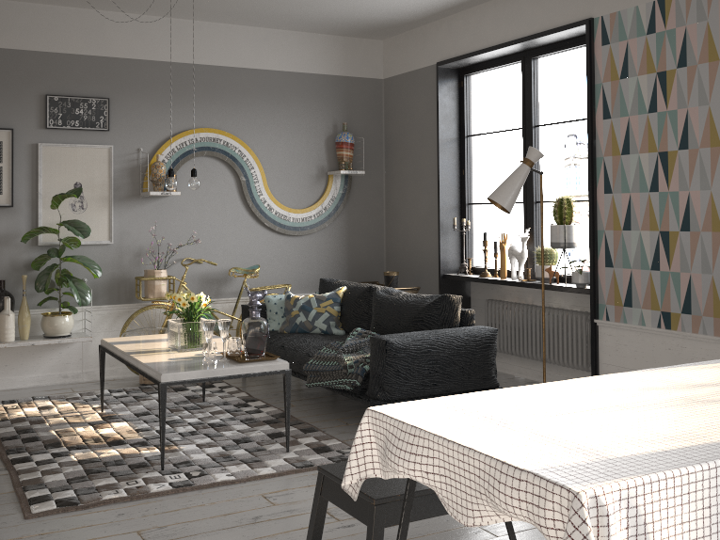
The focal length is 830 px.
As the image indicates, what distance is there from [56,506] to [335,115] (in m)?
4.77

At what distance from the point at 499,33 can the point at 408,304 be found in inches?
91.5

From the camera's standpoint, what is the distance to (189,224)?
7.08 m

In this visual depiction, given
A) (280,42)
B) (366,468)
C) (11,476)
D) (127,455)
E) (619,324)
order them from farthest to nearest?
1. (280,42)
2. (619,324)
3. (127,455)
4. (11,476)
5. (366,468)

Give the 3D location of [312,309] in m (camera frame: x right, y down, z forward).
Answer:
(-0.36, 0.29, 6.38)

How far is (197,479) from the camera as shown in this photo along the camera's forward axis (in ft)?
13.7

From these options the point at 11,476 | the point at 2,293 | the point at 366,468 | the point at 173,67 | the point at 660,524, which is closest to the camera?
the point at 660,524

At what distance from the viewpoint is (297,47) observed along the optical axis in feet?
24.5

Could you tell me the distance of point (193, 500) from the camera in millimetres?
3931

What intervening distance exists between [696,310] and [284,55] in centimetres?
423

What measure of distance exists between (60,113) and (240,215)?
173 cm

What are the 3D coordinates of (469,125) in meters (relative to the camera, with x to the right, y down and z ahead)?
(0.95, -1.26, 7.17)

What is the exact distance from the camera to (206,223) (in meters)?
7.15

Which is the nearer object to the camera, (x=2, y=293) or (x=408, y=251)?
(x=2, y=293)

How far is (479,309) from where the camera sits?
285 inches

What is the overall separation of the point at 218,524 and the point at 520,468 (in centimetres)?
220

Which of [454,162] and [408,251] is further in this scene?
[408,251]

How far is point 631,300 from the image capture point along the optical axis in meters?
5.40

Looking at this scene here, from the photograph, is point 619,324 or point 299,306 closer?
point 619,324

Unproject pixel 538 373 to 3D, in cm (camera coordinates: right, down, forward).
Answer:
(139, 80, 661)

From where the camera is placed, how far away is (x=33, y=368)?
6.54m

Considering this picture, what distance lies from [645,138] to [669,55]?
0.53 m

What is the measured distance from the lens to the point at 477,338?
5.24 m
